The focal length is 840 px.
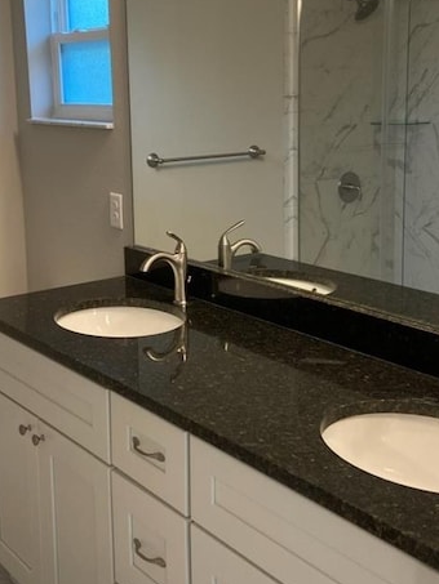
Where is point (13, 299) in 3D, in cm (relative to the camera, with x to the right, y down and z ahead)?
(-58, 2, 238)

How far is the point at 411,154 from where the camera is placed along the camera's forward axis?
5.77 feet

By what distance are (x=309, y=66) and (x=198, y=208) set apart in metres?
0.61

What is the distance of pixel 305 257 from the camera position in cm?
211

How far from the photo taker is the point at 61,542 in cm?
212

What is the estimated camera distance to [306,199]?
6.88 ft

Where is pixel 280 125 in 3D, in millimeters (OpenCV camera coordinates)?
(159, -431, 2150)

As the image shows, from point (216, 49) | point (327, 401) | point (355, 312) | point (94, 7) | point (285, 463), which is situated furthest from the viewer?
point (94, 7)

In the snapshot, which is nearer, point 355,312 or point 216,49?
point 355,312

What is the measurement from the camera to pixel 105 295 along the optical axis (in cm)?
244

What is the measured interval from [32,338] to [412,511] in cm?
113

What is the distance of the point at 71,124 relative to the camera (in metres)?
2.79

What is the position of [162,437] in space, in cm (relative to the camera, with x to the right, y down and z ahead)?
(-11, 28, 167)

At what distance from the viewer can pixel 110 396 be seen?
1816 mm

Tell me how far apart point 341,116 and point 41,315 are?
94cm

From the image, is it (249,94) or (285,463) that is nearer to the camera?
(285,463)

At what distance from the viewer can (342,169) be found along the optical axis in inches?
77.5

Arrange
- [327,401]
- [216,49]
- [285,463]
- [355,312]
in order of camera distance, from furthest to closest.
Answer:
[216,49] → [355,312] → [327,401] → [285,463]

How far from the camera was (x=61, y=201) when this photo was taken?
298 cm

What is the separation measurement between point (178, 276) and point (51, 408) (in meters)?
0.54

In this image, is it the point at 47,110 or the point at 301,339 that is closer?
the point at 301,339

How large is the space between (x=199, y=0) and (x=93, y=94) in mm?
659

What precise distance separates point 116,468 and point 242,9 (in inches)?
47.9
